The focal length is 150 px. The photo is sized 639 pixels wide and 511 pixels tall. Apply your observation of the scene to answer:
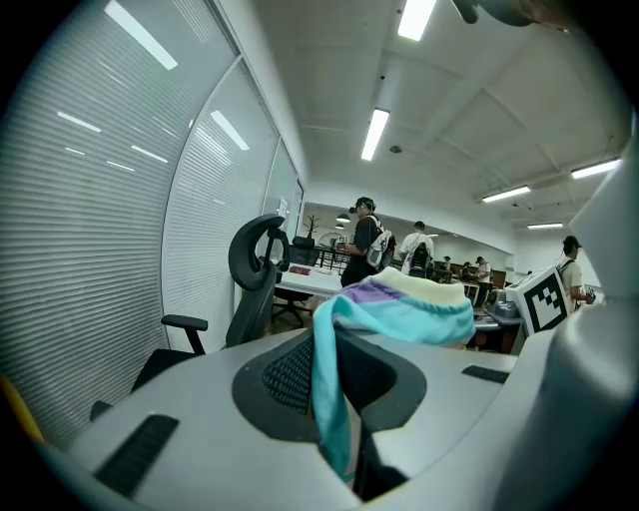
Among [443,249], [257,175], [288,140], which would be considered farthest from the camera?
[443,249]

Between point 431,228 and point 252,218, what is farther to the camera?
point 431,228

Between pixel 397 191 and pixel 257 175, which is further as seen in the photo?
pixel 397 191

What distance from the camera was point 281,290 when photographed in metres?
1.73

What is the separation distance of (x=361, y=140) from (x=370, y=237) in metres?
2.71

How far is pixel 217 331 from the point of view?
3.534 feet

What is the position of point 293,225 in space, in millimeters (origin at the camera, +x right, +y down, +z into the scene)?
(-590, -616, 3108)

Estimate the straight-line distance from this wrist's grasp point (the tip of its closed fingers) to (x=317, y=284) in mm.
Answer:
1183

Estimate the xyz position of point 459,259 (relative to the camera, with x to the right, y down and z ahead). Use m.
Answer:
(4.596, 0.191, 3.964)

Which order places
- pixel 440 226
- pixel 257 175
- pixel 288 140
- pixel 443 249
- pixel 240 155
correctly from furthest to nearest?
pixel 443 249 > pixel 440 226 > pixel 288 140 > pixel 257 175 > pixel 240 155

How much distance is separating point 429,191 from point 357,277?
12.134 ft

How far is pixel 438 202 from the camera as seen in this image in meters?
3.32

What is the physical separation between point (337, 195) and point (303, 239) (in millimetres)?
1972

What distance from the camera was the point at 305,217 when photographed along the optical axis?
150.21 inches

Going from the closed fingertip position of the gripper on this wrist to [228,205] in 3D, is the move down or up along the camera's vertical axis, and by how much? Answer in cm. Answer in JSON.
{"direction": "up", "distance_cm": 43.4}

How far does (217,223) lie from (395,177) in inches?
156.93

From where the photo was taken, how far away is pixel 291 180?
230.8 centimetres

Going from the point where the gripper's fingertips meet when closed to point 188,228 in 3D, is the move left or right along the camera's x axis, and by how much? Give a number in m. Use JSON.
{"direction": "left", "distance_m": 0.782}

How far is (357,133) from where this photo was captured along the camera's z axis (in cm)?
252.9

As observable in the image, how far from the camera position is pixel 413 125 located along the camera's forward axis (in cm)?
201.4

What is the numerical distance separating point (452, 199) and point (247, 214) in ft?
15.99

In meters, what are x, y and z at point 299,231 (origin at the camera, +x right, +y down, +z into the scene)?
(-0.536, -0.566, 3.614)

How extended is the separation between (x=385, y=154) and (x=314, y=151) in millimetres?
1726

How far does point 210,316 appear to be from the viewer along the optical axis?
99.1cm

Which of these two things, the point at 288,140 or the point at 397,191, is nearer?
the point at 288,140

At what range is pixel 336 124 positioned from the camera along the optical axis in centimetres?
241.5

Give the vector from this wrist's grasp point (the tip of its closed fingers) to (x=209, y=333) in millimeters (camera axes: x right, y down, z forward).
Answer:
(-919, 597, 870)
